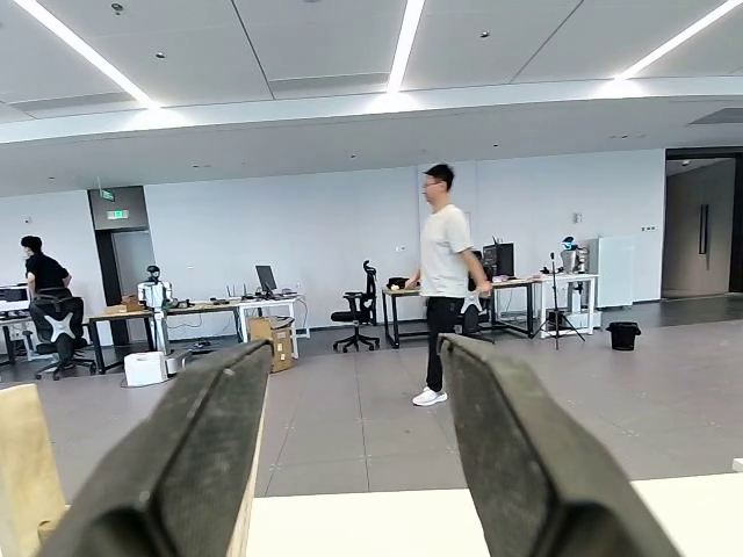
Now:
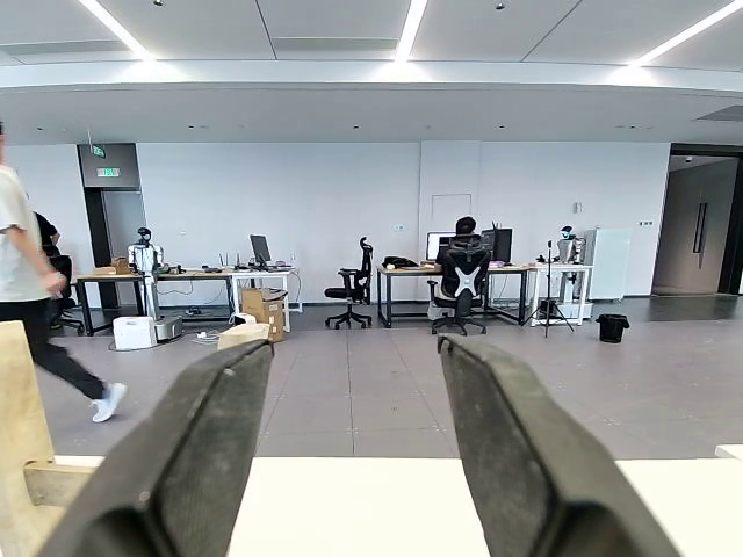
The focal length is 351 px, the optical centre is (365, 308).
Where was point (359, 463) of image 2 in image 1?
[367, 494]
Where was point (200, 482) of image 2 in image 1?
on the gripper
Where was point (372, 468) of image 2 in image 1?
[380, 498]
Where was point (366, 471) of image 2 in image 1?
[374, 502]
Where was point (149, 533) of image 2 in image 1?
on the gripper
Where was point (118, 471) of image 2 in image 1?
on the gripper
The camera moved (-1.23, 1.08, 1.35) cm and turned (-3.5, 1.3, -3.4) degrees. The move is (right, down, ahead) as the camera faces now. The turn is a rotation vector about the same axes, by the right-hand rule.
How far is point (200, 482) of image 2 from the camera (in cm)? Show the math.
Match in image 1: it moves with the camera, so can't triangulate
Estimated depth ≈ 6.0 cm
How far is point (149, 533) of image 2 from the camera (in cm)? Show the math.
Match in image 1: it moves with the camera, so can't triangulate
Estimated depth ≈ 5.0 cm
